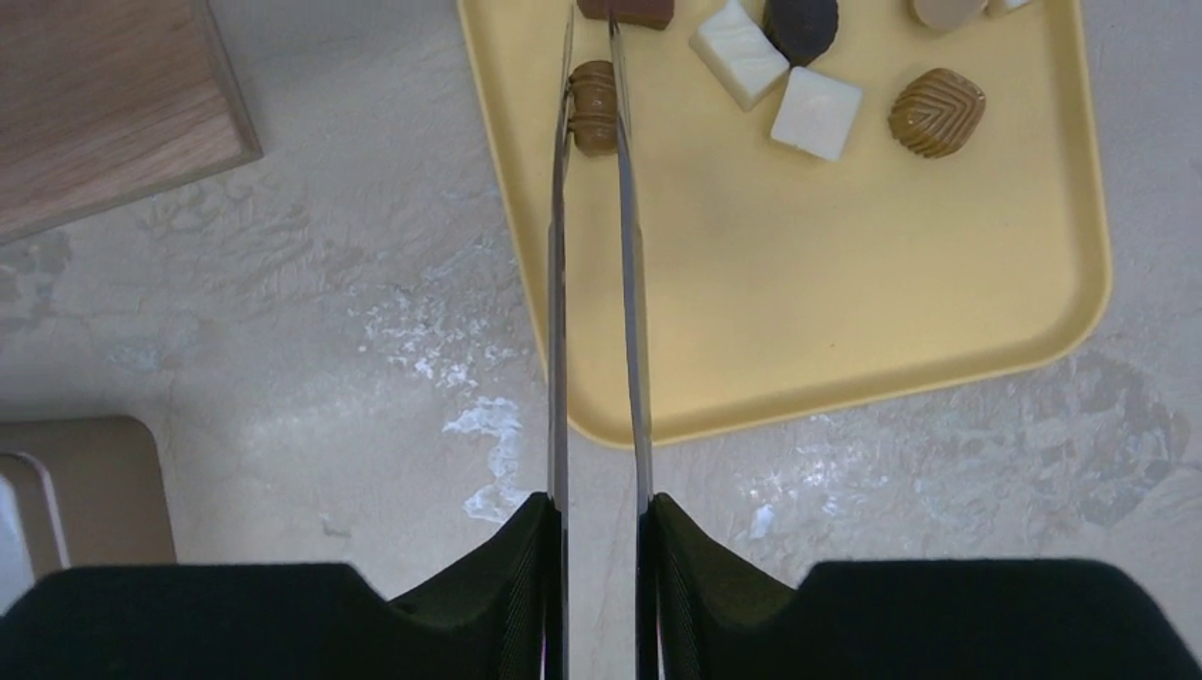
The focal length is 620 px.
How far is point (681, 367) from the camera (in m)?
0.255
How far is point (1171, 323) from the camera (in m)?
0.246
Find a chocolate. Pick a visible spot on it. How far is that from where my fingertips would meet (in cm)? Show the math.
Where the fingertips would meet: at (602, 499), depth ≈ 14.6 cm
Chocolate: at (798, 38), depth ≈ 22.2 cm
Forward = object depth - fingertip depth = 22.2 - 14.6 = 7.6 cm
Right of the fingertips ≈ 7.0 cm
Down from the fingertips ≈ -14.8 cm
Total distance = √(forward² + right² + down²) = √(7.6² + 7.0² + (-14.8)²) = 18.0 cm
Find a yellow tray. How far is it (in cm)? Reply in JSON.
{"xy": [878, 275], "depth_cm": 24.7}
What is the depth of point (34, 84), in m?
0.241
